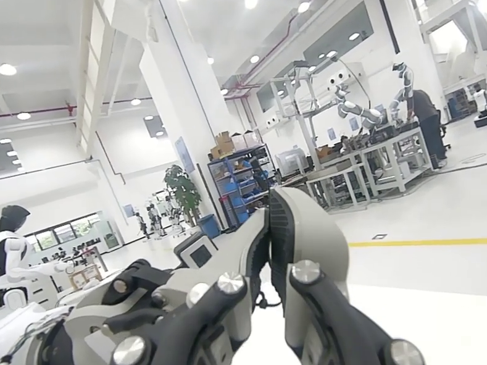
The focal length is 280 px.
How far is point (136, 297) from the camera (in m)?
0.23
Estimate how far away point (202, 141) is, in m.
4.33
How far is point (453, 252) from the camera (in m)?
1.99
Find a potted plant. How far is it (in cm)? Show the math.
Location: (179, 183)
Endpoints: (170, 167), (199, 216)
Size in the image = √((199 − 170)² + (216 − 167)²) = 57 px
Physical size ≈ 97.4 cm
Distance from the camera = focal length × physical size ÷ size in the image = 280 × 97.4 ÷ 57 = 478.5 cm
